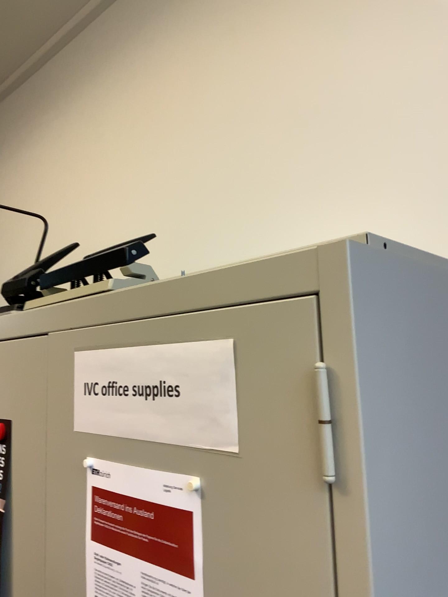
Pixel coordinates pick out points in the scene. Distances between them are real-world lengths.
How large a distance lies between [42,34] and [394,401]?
2.00 m

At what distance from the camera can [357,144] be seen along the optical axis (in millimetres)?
999

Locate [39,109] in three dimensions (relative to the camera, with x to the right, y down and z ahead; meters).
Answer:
(-0.76, -0.76, 2.07)

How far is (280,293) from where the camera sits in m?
0.44

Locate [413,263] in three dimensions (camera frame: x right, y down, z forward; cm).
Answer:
(19, -3, 50)

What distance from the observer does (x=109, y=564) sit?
0.58m

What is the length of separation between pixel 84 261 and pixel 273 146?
1.79ft

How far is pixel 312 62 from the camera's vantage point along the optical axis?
1095 mm

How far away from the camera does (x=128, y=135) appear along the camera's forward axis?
1585 mm

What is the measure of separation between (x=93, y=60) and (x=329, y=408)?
68.6 inches

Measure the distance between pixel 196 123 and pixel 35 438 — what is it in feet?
3.08

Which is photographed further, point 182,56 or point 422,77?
point 182,56

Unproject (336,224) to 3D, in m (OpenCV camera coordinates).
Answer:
(0.23, -0.14, 1.02)

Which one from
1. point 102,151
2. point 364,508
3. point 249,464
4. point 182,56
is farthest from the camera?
point 102,151

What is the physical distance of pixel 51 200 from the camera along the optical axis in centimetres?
193

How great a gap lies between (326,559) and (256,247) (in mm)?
827

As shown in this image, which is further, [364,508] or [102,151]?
[102,151]

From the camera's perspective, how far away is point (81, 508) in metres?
0.64

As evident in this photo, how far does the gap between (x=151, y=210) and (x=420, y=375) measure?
1.12 metres

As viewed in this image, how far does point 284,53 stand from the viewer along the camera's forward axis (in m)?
1.15

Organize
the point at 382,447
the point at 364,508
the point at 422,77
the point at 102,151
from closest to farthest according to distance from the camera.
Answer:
the point at 364,508, the point at 382,447, the point at 422,77, the point at 102,151

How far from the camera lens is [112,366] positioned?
61cm

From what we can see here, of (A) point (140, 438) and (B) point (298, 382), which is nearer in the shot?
(B) point (298, 382)
